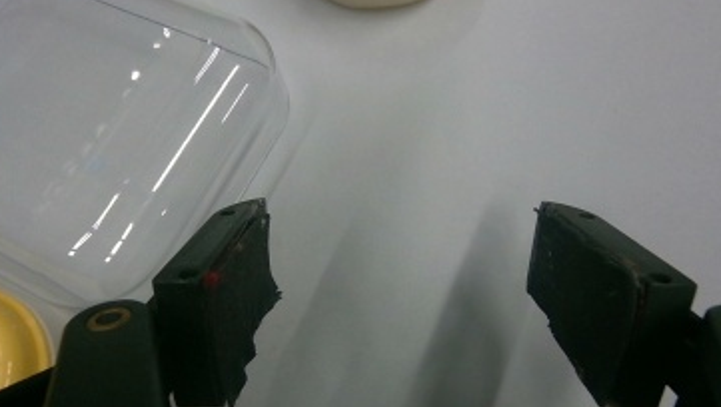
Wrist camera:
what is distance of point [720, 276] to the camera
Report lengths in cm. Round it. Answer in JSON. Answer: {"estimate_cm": 12}
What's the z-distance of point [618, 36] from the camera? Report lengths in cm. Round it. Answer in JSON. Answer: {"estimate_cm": 15}
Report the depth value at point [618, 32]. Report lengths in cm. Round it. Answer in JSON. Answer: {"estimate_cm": 15}
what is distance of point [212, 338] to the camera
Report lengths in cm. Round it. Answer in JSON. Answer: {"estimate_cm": 7}
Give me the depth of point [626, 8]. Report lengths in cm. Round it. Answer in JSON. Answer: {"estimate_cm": 15}
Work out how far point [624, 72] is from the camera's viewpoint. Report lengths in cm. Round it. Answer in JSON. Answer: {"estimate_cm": 14}
